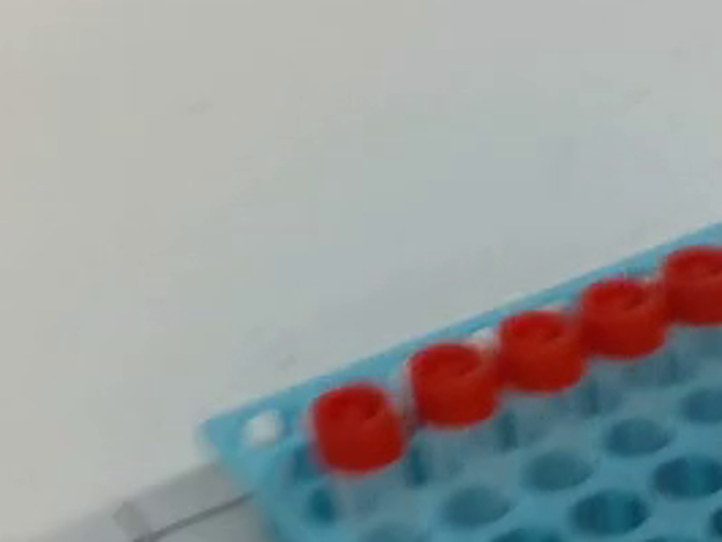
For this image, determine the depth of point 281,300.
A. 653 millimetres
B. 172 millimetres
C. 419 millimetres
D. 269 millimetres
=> A
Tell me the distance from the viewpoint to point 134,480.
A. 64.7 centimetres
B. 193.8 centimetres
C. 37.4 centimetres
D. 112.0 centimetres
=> A
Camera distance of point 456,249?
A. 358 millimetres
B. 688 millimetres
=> B
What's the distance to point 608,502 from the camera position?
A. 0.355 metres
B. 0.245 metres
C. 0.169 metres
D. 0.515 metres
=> D
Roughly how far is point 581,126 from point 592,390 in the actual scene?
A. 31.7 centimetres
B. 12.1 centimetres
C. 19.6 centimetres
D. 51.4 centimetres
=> C
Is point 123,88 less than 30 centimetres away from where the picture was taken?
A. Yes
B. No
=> B
